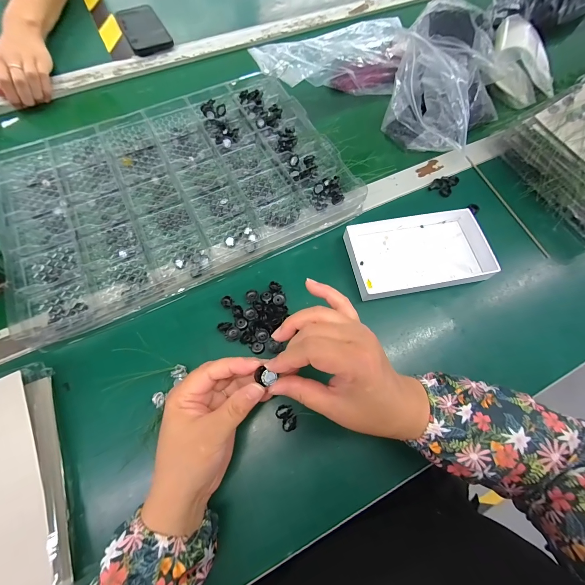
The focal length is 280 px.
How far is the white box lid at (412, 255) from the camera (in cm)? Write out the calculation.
Opposite edges: (350, 264), (487, 241)
Real span: about 18.2 cm
Span in the image = sqrt((487 - 350)^2 + (264 - 241)^2) = 139 px
Distance from the camera = focal length * real span / span in the image = 280 * 18.2 / 139 = 36.7 cm
